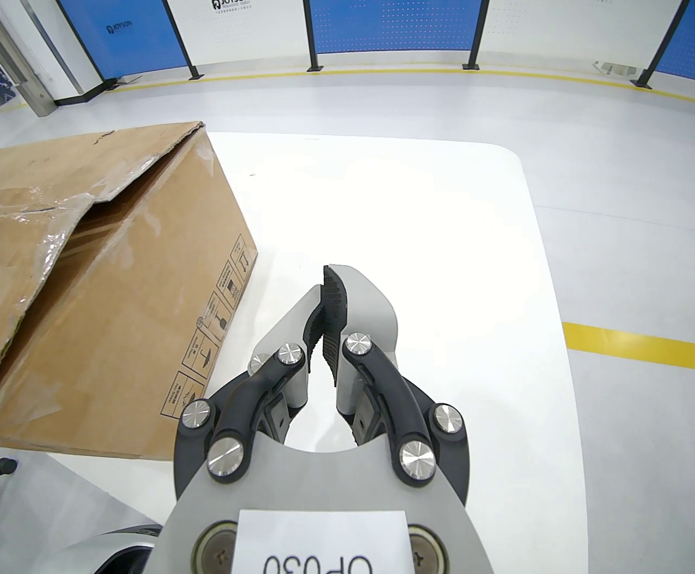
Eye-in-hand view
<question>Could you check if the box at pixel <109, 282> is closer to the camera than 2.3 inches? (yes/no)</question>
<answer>no</answer>
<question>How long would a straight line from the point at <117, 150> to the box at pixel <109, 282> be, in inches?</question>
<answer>4.8</answer>
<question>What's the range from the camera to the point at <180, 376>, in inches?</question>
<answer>7.7</answer>
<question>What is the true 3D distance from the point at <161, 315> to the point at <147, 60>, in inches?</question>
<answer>159.5</answer>
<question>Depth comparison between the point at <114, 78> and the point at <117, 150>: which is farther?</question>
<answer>point at <114, 78></answer>
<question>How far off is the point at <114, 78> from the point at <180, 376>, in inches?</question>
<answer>184.4</answer>
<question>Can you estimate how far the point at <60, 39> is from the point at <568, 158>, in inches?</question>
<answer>193.2</answer>
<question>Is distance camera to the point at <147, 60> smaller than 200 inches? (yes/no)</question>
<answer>yes</answer>
